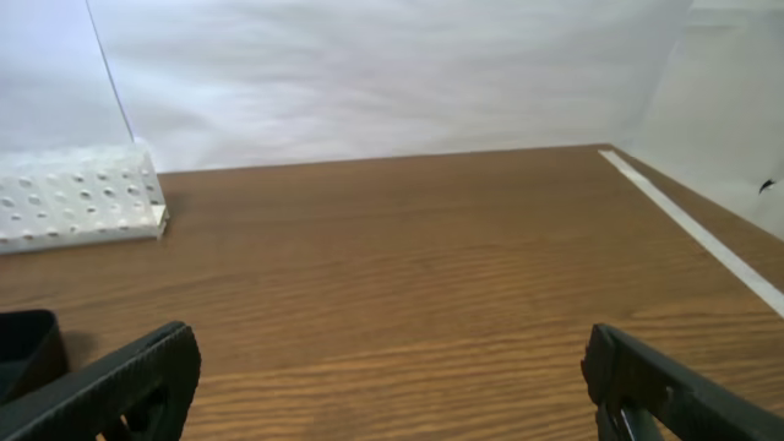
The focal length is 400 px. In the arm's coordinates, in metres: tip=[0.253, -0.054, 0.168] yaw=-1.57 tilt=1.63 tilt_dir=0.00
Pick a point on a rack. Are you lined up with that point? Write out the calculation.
Rack: pixel (80, 195)
Spot straight below the gripper: below the image
Error right in the image ~ -0.324 m
Error up in the image ~ 0.260 m
Image right, in the arm's axes = (cos(yaw), sin(yaw)) = (cos(-1.57), sin(-1.57)) = (0.001, -1.000)
Image up, in the arm's axes = (-sin(yaw), cos(yaw)) = (1.000, 0.001)
Move = error right * image right + error up * image up = -0.324 * (0.001, -1.000) + 0.260 * (1.000, 0.001) = (0.260, 0.324) m
Goal = tip + move = (0.253, -0.054) + (0.260, 0.324) = (0.513, 0.270) m
Distance to move = sqrt(0.260**2 + 0.324**2) = 0.415 m
Lined up (within 0.02 m)? 0.415 >= 0.02, so no
